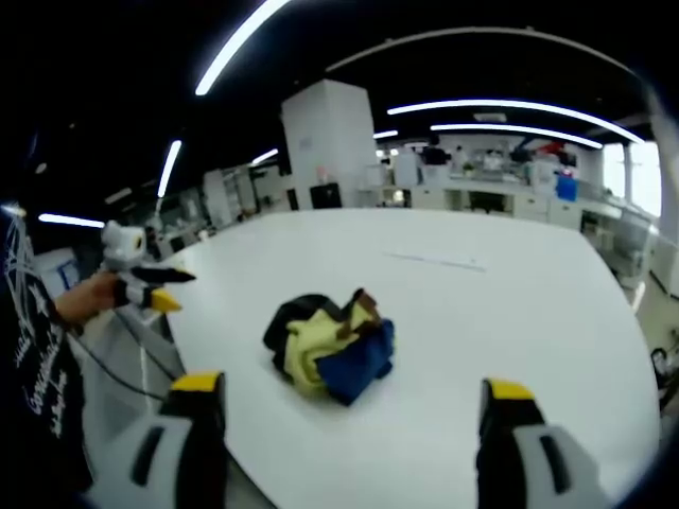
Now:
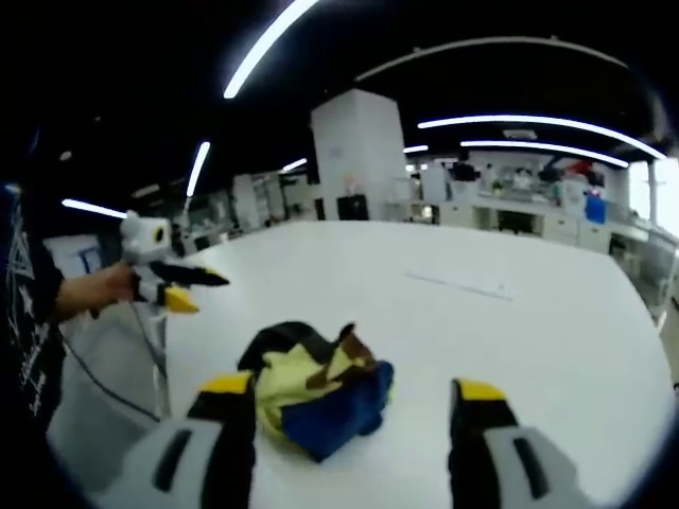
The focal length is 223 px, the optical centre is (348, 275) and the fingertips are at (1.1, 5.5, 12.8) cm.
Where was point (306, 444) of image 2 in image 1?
[336, 389]
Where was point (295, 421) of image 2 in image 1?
[328, 368]
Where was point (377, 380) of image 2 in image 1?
[383, 333]
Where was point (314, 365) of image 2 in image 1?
[335, 323]
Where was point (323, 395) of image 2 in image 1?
[346, 346]
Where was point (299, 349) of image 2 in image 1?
[320, 313]
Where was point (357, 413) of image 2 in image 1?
[372, 359]
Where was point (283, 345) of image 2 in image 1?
[303, 314]
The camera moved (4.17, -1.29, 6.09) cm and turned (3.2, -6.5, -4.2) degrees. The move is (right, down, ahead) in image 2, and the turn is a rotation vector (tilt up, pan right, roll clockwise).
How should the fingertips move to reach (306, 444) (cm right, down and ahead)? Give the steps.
Same point in image 1: (336, 389)
Lens distortion: too large to triangulate
Estimated depth ≈ 15.1 cm
Right of the camera ≈ -3.7 cm
Down from the camera ≈ 14.8 cm
From the fingertips = (right, down, depth) - fingertips = (-3.7, 14.8, 15.1) - (1.1, 5.5, 12.8) = (-4.8, 9.3, 2.3) cm
Between the fingers? no
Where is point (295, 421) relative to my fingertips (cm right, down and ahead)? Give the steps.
Same point in image 1: (328, 368)
Lens distortion: too large to triangulate
Estimated depth ≈ 15.9 cm
Right of the camera ≈ -4.6 cm
Down from the camera ≈ 12.6 cm
From the fingertips = (right, down, depth) - fingertips = (-4.6, 12.6, 15.9) - (1.1, 5.5, 12.8) = (-5.7, 7.1, 3.1) cm
Between the fingers? no
